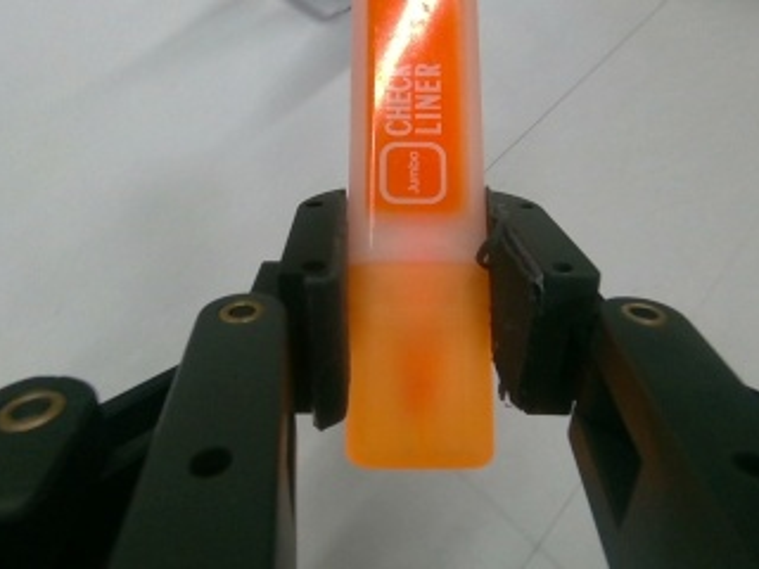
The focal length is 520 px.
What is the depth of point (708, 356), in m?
0.07
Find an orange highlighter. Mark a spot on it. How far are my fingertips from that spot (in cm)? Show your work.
Where the fingertips would meet: at (402, 262), depth ≈ 10.8 cm
Orange highlighter: at (418, 316), depth ≈ 8.4 cm
Ahead = object depth - fingertip depth = 8.4 - 10.8 = -2.4 cm
Right of the fingertips ≈ 0.2 cm
Down from the fingertips ≈ 1.0 cm
Straight-line distance = √(ahead² + right² + down²) = √((-2.4)² + 0.2² + 1.0²) = 2.6 cm
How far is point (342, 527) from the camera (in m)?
0.14
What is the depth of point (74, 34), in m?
0.22
